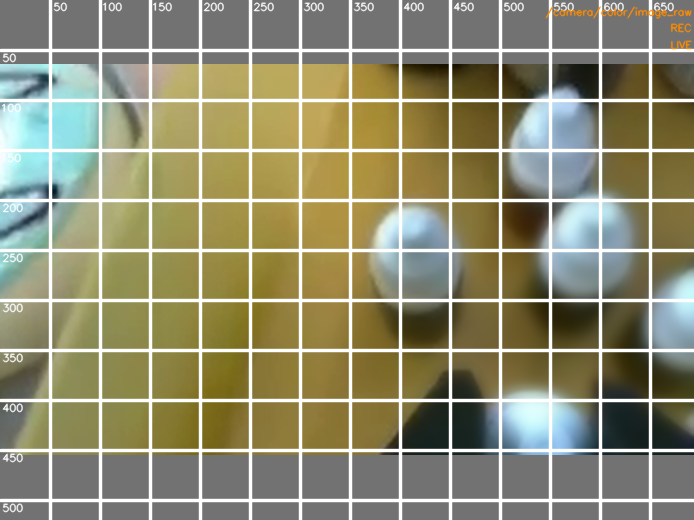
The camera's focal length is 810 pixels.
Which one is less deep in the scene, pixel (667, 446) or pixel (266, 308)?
Pixel (667, 446)
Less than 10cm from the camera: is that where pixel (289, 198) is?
No
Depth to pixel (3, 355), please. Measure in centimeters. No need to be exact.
17cm
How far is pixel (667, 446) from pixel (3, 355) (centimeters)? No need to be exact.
13cm
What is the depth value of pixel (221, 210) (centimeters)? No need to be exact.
17cm
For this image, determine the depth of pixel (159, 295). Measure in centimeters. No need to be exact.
15cm
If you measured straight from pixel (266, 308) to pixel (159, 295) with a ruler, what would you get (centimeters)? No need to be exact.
5cm
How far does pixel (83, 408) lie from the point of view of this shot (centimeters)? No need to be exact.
13cm
